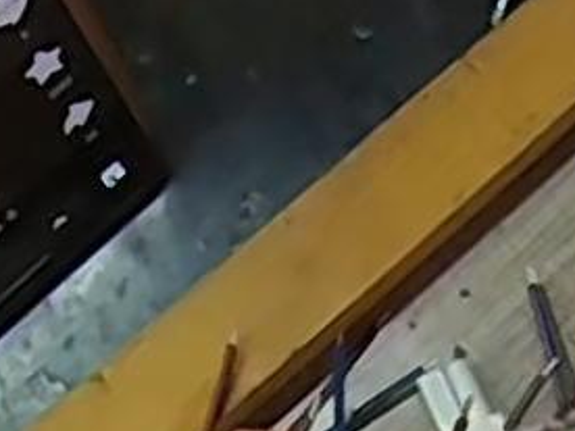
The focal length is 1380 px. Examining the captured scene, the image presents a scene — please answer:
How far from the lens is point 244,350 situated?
203 millimetres

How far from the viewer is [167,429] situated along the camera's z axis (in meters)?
0.201

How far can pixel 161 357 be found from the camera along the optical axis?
0.204m

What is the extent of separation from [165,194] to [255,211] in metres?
0.015

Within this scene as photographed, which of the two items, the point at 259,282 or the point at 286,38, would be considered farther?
the point at 286,38

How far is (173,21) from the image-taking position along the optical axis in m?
0.245

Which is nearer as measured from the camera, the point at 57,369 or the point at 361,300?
the point at 361,300

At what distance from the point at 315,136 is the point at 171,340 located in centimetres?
5.0

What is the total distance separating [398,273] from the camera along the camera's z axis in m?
0.208

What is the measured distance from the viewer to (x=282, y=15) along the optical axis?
0.245 m

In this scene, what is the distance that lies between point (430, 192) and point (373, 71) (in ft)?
0.130

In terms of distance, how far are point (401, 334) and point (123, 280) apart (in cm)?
4.6

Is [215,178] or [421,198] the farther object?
[215,178]

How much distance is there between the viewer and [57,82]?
20.0cm

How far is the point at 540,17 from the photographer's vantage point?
0.219 meters

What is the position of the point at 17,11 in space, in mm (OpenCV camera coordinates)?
(-35, -27, 185)

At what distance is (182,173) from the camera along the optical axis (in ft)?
0.778

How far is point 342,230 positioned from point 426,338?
2.6cm

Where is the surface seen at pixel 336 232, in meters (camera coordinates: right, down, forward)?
(0.007, 0.002, 0.208)

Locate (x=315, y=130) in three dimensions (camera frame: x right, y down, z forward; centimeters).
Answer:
(0.5, -1.5, 23.8)

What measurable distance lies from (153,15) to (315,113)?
34 millimetres
